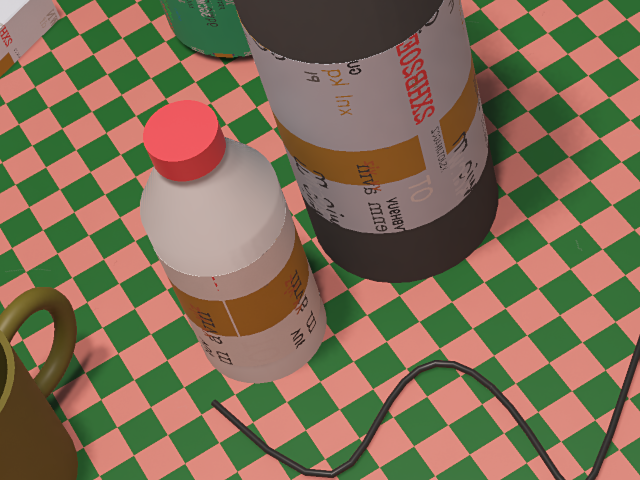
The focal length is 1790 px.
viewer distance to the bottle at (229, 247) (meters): 0.713
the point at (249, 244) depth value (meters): 0.717
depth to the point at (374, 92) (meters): 0.702
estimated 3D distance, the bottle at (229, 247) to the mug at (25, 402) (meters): 0.107
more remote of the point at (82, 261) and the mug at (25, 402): point at (82, 261)
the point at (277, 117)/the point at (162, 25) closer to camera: point at (277, 117)
